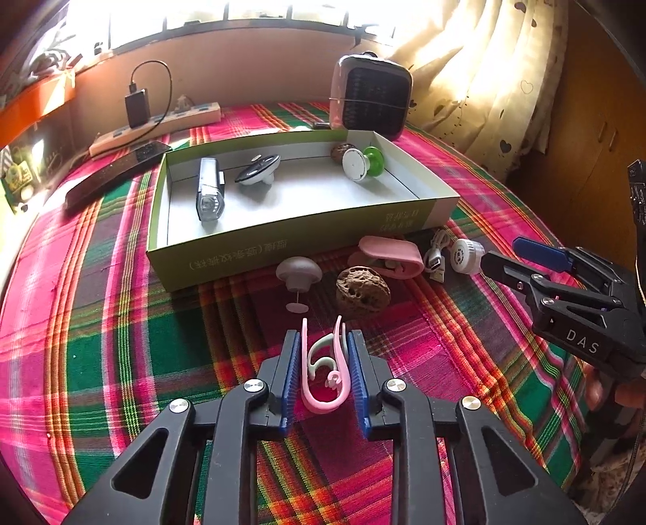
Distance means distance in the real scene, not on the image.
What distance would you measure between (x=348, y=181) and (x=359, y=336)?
0.18 m

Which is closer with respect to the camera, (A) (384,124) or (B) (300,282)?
(B) (300,282)

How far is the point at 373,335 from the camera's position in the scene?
0.455 ft

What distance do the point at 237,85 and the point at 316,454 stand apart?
623 millimetres

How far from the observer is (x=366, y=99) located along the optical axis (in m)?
0.28

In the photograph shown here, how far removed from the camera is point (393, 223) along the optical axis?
177 mm

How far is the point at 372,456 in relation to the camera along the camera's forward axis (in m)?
0.10

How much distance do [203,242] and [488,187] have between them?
1.334 feet

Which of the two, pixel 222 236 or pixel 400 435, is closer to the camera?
pixel 400 435

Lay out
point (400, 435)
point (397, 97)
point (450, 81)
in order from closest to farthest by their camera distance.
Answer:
point (400, 435), point (397, 97), point (450, 81)

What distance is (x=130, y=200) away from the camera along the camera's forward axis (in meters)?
0.19

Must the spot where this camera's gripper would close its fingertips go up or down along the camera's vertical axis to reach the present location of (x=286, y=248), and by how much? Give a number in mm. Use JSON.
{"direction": "up", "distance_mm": 51}

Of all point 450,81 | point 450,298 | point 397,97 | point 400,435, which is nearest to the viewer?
point 400,435

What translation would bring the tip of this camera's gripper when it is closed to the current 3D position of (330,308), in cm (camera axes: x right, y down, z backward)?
(0.4, -1.5, -1.5)

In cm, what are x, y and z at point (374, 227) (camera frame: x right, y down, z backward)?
(3.6, -3.3, -17.0)

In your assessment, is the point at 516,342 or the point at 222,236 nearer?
the point at 222,236

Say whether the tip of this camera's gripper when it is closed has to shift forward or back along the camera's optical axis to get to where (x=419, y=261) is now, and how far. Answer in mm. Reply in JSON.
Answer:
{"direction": "forward", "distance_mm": 22}

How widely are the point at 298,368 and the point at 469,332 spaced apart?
120 mm

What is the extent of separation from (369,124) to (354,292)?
0.29 meters

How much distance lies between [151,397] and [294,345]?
0.278 ft

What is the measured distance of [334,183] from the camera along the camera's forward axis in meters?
0.23

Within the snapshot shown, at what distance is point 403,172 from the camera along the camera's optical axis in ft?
0.81

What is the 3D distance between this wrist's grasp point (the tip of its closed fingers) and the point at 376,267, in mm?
58

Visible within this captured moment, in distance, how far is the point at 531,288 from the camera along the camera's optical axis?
0.11m

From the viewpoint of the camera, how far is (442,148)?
40.6 centimetres

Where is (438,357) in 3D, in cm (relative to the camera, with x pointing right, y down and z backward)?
(6.9, 5.0, -13.3)

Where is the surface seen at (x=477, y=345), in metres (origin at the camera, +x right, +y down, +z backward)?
(0.105, 0.048, -0.140)
